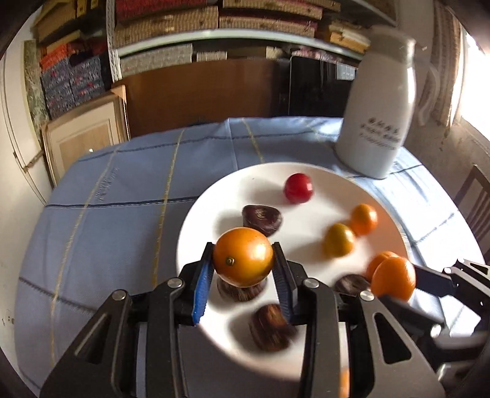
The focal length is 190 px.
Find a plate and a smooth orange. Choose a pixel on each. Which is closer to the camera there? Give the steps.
Plate: pixel (215, 213), depth ≈ 20.9 cm
Smooth orange: pixel (242, 252), depth ≈ 9.7 cm
Comparison: 9.7 < 20.9
Closer: smooth orange
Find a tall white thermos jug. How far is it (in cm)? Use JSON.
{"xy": [378, 114], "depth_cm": 23.0}
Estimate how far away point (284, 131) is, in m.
0.410
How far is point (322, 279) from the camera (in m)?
0.169
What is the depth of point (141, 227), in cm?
21.8
